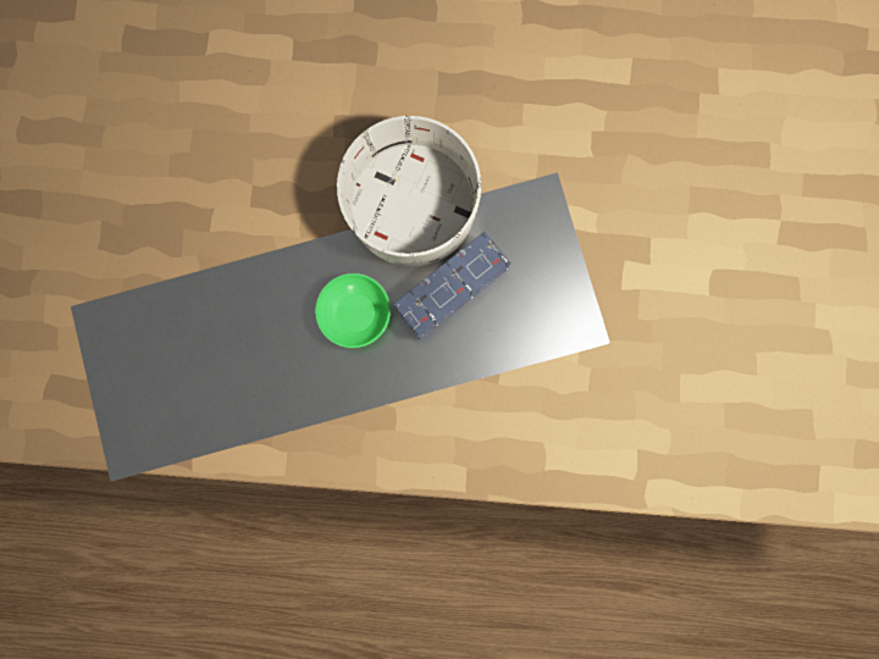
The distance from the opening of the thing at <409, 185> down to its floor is 0.081 m.
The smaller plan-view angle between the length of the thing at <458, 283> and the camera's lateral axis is 39°.
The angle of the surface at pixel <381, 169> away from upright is 90°.
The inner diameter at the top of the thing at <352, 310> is 0.086 m.
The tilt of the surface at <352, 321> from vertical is 90°.
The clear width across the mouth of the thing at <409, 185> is 0.161 m.
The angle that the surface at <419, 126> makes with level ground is 87°.
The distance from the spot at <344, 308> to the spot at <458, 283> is 0.150 m.
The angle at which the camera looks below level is 84°.
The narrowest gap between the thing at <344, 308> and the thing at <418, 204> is 0.029 m.
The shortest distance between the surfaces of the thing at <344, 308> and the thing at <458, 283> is 0.005 m.
